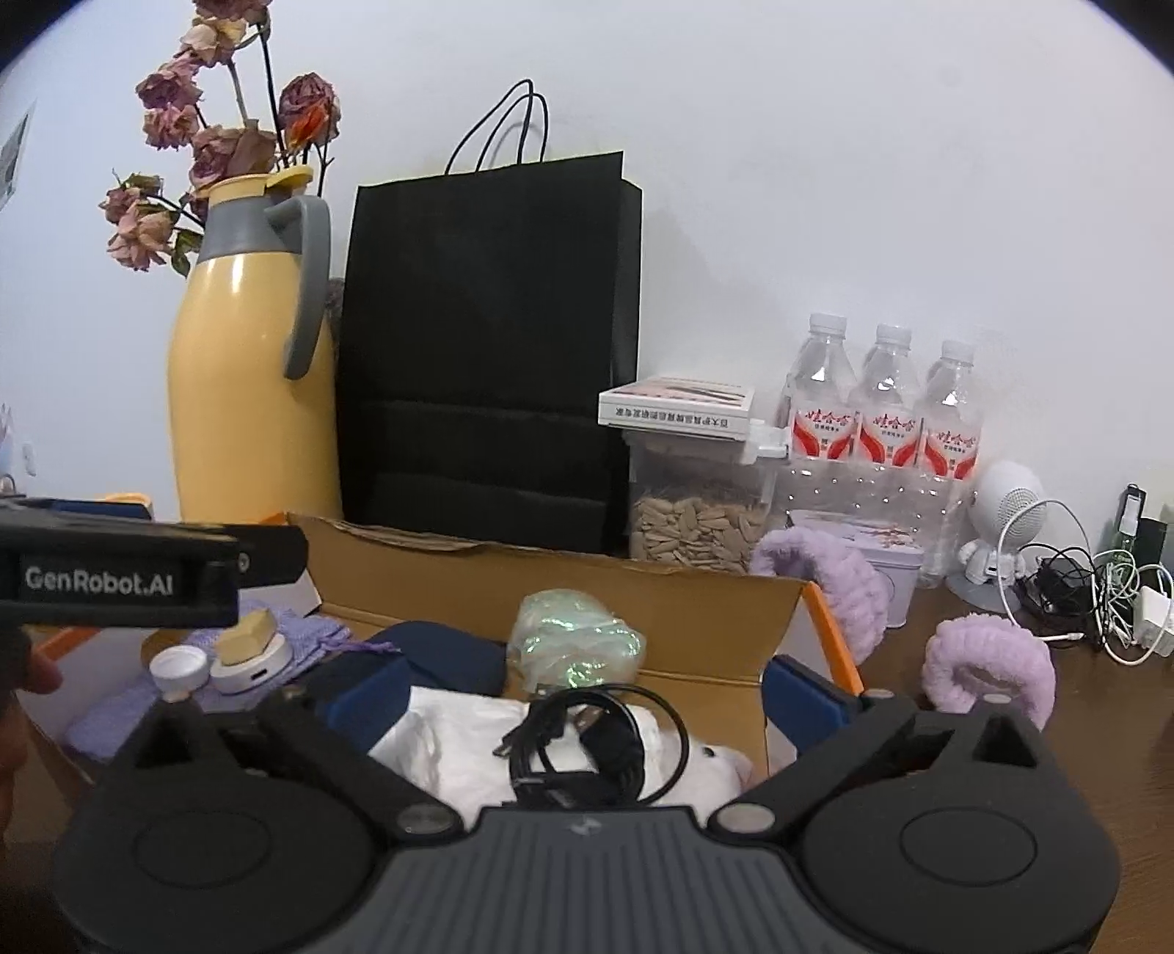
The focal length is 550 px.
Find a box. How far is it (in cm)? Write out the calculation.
Location: (682, 405)
Edge pixels: (599, 397), (749, 413)
Size in pixels = √((749 - 599)² + (413 - 397)²) = 151 px
True size ≈ 9.5 cm
Distance from the camera = focal length × true size / size in pixels = 550 × 9.5 / 151 = 34.6 cm
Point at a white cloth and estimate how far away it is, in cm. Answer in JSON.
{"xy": [446, 737], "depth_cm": 16.1}
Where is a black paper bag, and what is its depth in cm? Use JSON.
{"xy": [491, 312], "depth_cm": 39.2}
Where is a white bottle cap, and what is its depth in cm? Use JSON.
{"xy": [821, 323], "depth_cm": 40.0}
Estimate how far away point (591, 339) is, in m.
0.369
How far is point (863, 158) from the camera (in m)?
0.362
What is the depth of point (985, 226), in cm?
34.9
